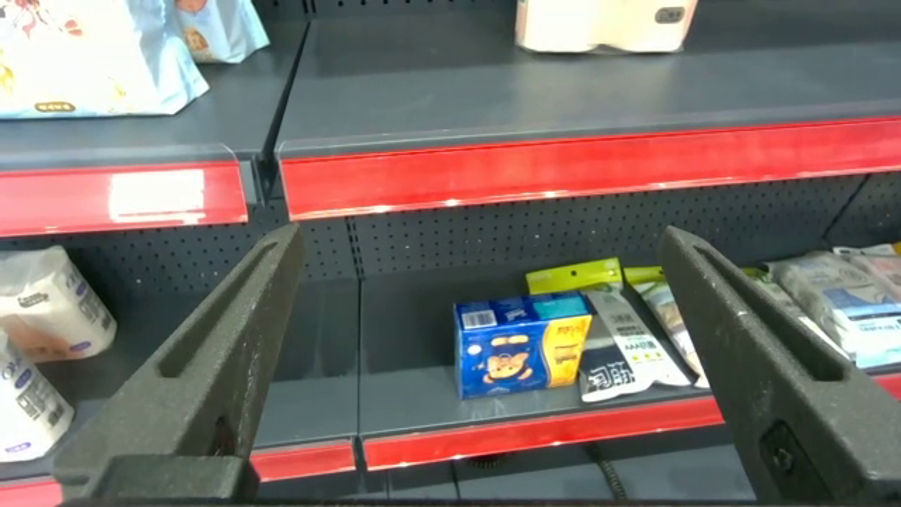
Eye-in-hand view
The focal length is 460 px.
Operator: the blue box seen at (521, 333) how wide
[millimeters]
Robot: Probably around 162 millimeters.
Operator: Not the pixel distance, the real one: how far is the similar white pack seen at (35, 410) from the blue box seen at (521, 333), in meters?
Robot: About 0.589 meters.
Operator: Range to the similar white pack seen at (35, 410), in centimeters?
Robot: Roughly 54.0 centimeters from the viewpoint.
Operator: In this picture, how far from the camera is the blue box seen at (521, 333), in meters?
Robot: 0.547 meters.
